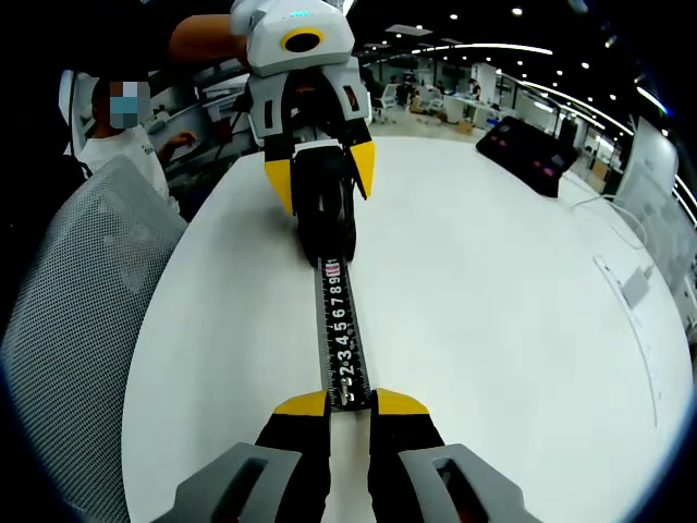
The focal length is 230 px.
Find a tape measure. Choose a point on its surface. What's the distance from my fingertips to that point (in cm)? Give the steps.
Where the fingertips would meet: pixel (357, 382), depth ≈ 12.5 cm
Tape measure: pixel (346, 386), depth ≈ 11.7 cm
Forward = object depth - fingertip depth = 11.7 - 12.5 = -0.8 cm
Right of the fingertips ≈ -0.6 cm
Down from the fingertips ≈ -0.2 cm
Total distance = sqrt(forward^2 + right^2 + down^2) = sqrt((-0.8)^2 + (-0.6)^2 + (-0.2)^2) = 1.0 cm
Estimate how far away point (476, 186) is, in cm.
29.2
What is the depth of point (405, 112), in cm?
367.6
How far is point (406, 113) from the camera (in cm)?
361.9
